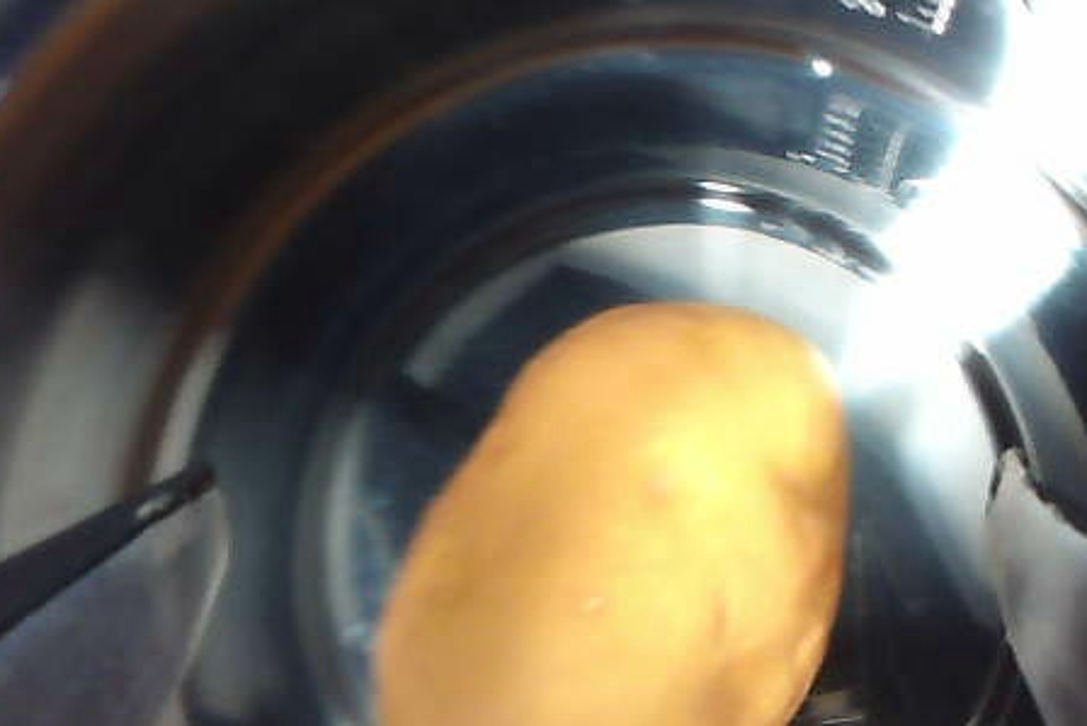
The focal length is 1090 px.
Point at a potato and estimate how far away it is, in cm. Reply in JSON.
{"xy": [627, 579], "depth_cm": 13.8}
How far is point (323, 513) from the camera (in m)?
0.205
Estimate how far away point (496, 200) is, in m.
0.215
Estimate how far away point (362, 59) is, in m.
0.185
